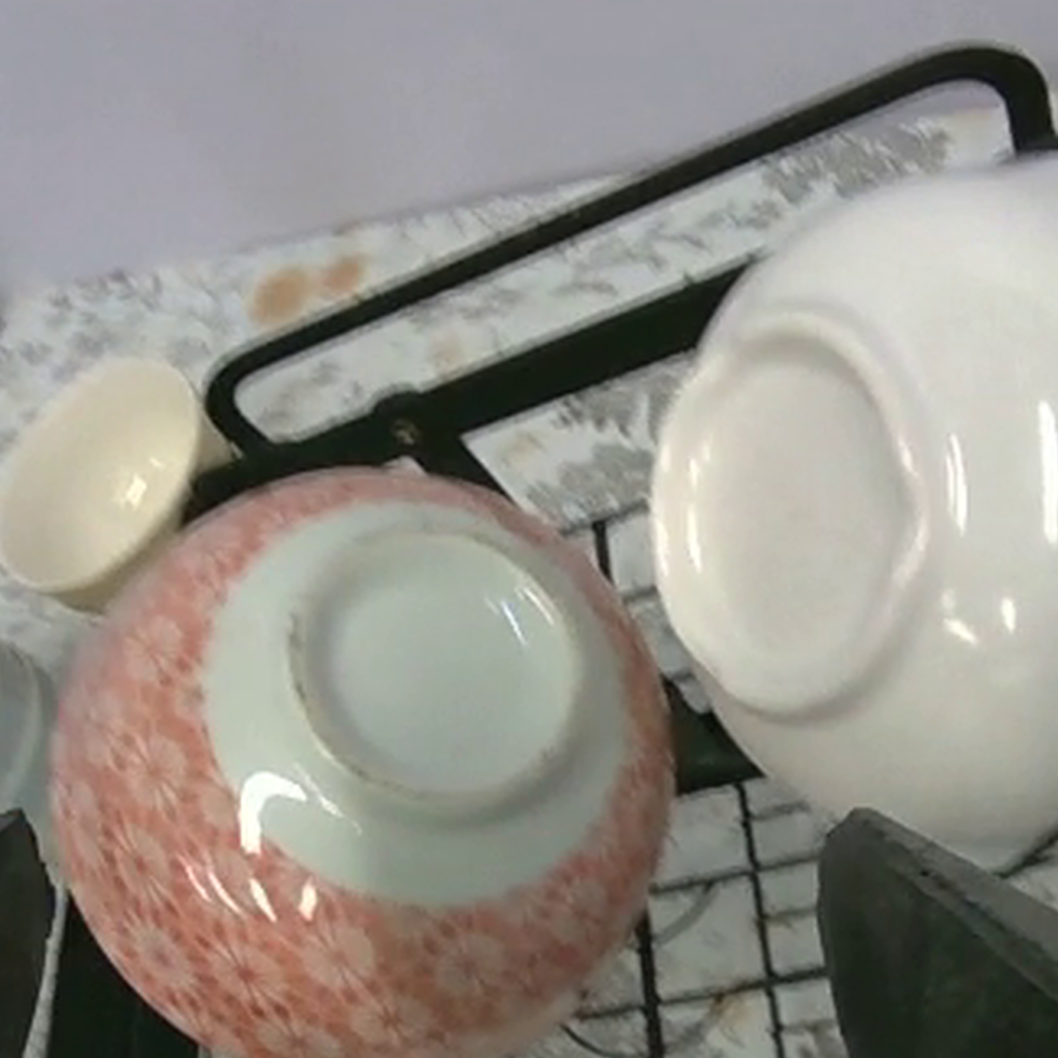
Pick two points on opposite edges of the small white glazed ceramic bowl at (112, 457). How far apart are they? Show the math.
Real size: about 11.3 cm
Edges: (21, 577), (185, 379)
Size in the image = sqrt((185 - 21)^2 + (577 - 379)^2) = 257 px
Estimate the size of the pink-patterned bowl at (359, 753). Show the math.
Real size: about 10.2 cm
Edges: (178, 1023), (548, 535)
Size in the image = sqrt((548 - 178)^2 + (1023 - 535)^2) = 612 px
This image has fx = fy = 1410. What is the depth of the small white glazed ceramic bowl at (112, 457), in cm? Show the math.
Distance = focal length * real size / size in the image = 1410 * 11.3 / 257 = 62.0 cm
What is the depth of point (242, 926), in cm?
21.6
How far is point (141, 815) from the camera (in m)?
0.222
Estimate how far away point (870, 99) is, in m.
0.234
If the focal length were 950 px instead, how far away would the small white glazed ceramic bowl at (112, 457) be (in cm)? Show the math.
Distance = focal length * real size / size in the image = 950 * 11.3 / 257 = 41.8 cm
